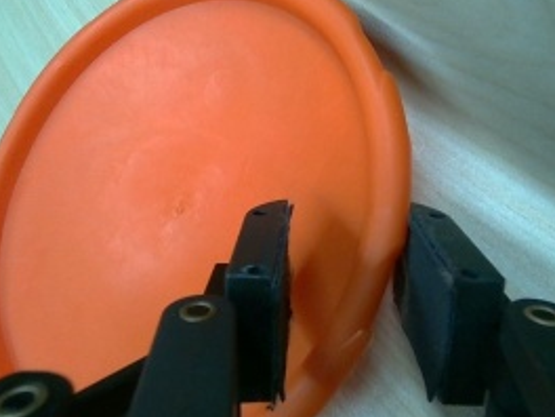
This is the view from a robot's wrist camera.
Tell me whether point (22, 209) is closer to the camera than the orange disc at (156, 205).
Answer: nope
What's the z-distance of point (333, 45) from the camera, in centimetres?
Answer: 9.7 centimetres
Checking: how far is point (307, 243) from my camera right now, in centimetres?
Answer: 9.7 centimetres
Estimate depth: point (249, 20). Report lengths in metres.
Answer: 0.124 metres
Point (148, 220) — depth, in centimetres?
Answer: 12.8 centimetres
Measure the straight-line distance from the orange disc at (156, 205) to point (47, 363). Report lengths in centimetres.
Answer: 5.1 centimetres
